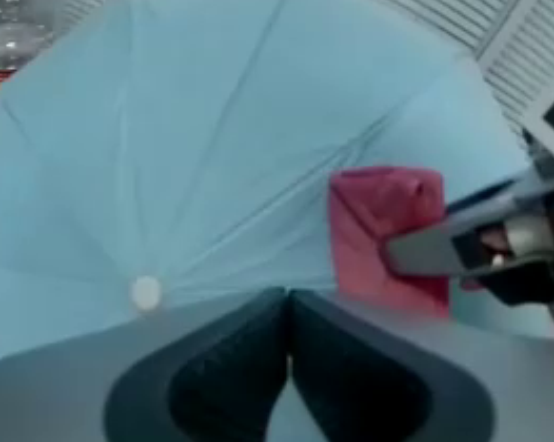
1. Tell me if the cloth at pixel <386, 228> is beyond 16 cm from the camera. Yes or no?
Yes.
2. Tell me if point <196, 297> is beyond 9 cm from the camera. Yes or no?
Yes.
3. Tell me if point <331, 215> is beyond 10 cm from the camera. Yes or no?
Yes.
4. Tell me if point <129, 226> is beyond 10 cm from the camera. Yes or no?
Yes.
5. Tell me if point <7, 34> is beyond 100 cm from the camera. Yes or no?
No.
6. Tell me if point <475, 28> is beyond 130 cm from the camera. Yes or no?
No.
